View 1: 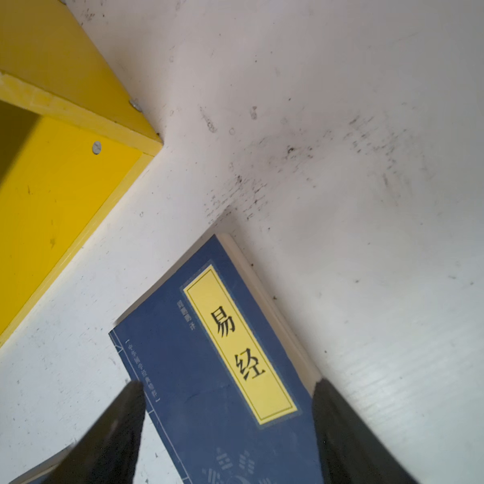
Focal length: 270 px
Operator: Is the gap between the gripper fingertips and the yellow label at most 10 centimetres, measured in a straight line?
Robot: yes
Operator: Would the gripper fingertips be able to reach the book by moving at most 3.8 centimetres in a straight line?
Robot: no
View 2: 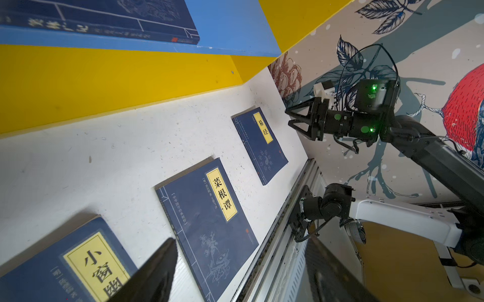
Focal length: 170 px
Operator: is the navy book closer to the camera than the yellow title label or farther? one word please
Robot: closer
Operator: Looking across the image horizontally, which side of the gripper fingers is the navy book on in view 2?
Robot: left
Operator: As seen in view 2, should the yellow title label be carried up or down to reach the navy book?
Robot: down
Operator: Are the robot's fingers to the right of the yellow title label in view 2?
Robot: no
